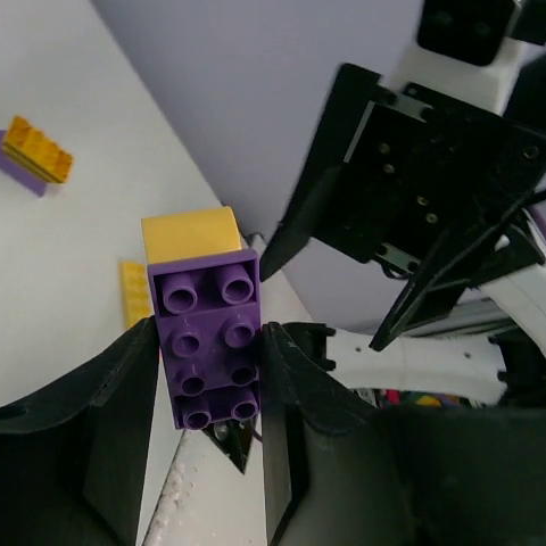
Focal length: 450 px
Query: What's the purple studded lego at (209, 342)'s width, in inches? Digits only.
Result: 1.2
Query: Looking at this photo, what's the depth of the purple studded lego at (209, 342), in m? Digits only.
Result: 0.132
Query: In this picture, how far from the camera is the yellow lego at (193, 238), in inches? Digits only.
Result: 5.7
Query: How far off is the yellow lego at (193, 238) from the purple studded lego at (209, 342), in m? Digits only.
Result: 0.035
